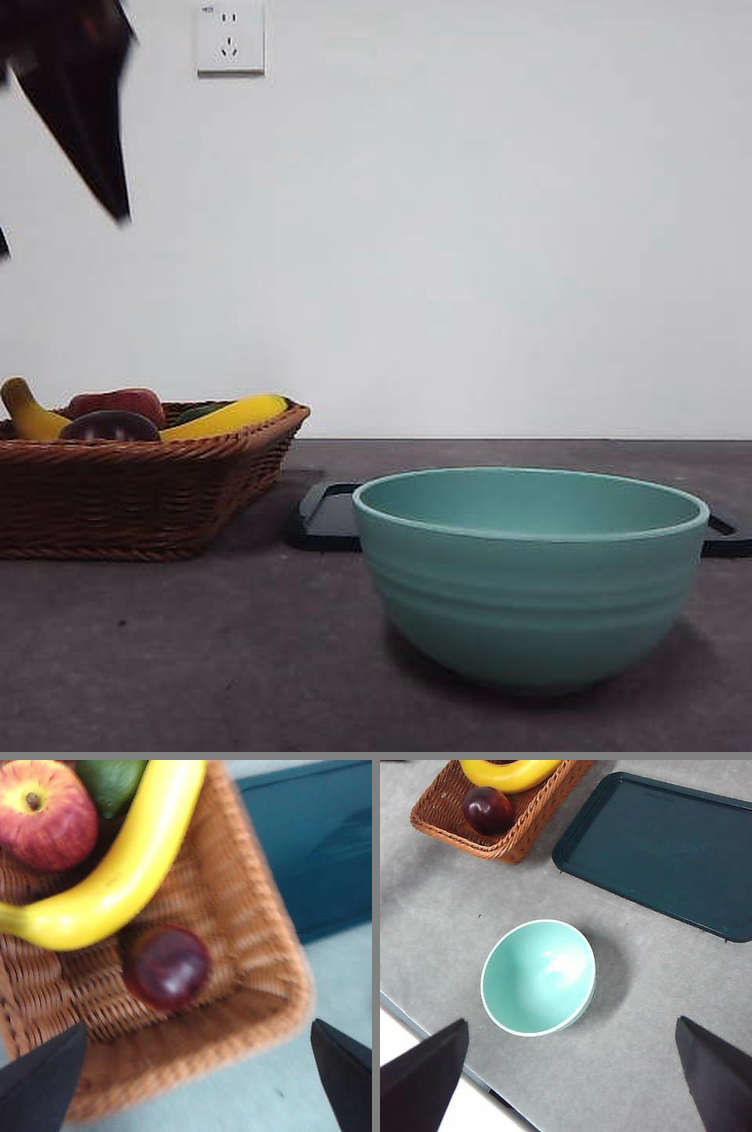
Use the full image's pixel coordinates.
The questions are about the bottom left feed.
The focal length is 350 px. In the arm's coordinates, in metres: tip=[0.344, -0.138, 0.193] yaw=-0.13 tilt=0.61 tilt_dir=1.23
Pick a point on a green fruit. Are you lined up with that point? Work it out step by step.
Green fruit: pixel (110, 778)
Spot straight below the gripper: (175, 1030)
Offset right in the image ~ -0.052 m
Offset up in the image ~ 0.174 m
Image right, in the arm's axes = (cos(yaw), sin(yaw)) = (cos(-0.13), sin(-0.13)) = (0.992, -0.130)
Image up, in the arm's axes = (-sin(yaw), cos(yaw)) = (0.130, 0.992)
Move = offset right * image right + offset up * image up = -0.052 * (0.992, -0.130) + 0.174 * (0.130, 0.992) = (-0.029, 0.179) m
Target = tip + move = (0.344, -0.138) + (-0.029, 0.179) = (0.315, 0.041) m
Length of the move = sqrt((-0.029)**2 + 0.179**2) = 0.181 m
Lined up (within 0.02 m)? 0.181 >= 0.02, so no
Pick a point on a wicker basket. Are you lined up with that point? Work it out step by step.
Wicker basket: pixel (256, 954)
Spot straight below the gripper: (175, 1030)
Offset right in the image ~ 0.060 m
Offset up in the image ~ 0.056 m
Image right, in the arm's axes = (cos(yaw), sin(yaw)) = (cos(-0.13), sin(-0.13)) = (0.992, -0.130)
Image up, in the arm's axes = (-sin(yaw), cos(yaw)) = (0.130, 0.992)
Move = offset right * image right + offset up * image up = 0.060 * (0.992, -0.130) + 0.056 * (0.130, 0.992) = (0.067, 0.048) m
Target = tip + move = (0.344, -0.138) + (0.067, 0.048) = (0.411, -0.090) m
Length of the move = sqrt(0.067**2 + 0.048**2) = 0.082 m
Lined up (within 0.02 m)? 0.082 >= 0.02, so no
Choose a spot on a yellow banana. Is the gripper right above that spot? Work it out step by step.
Yellow banana: pixel (110, 885)
Spot straight below the gripper: (175, 1030)
Offset right in the image ~ -0.049 m
Offset up in the image ~ 0.097 m
Image right, in the arm's axes = (cos(yaw), sin(yaw)) = (cos(-0.13), sin(-0.13)) = (0.992, -0.130)
Image up, in the arm's axes = (-sin(yaw), cos(yaw)) = (0.130, 0.992)
Move = offset right * image right + offset up * image up = -0.049 * (0.992, -0.130) + 0.097 * (0.130, 0.992) = (-0.036, 0.103) m
Target = tip + move = (0.344, -0.138) + (-0.036, 0.103) = (0.308, -0.035) m
Length of the move = sqrt((-0.036)**2 + 0.103**2) = 0.109 m
Lined up (within 0.02 m)? 0.109 >= 0.02, so no
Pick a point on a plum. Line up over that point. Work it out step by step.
Plum: pixel (169, 966)
Spot straight below the gripper: (175, 1030)
Offset right in the image ~ -0.008 m
Offset up in the image ~ 0.039 m
Image right, in the arm's axes = (cos(yaw), sin(yaw)) = (cos(-0.13), sin(-0.13)) = (0.992, -0.130)
Image up, in the arm's axes = (-sin(yaw), cos(yaw)) = (0.130, 0.992)
Move = offset right * image right + offset up * image up = -0.008 * (0.992, -0.130) + 0.039 * (0.130, 0.992) = (-0.003, 0.040) m
Target = tip + move = (0.344, -0.138) + (-0.003, 0.040) = (0.341, -0.098) m
Length of the move = sqrt((-0.003)**2 + 0.040**2) = 0.040 m
Lined up before the move (within 0.02 m)? 0.040 >= 0.02, so no
